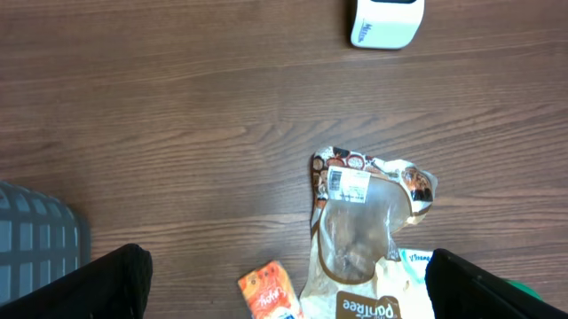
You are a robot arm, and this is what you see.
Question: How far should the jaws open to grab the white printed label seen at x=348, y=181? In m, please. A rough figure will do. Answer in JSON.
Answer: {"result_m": 0.05}

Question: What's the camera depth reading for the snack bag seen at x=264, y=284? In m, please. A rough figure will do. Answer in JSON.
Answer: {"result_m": 0.32}

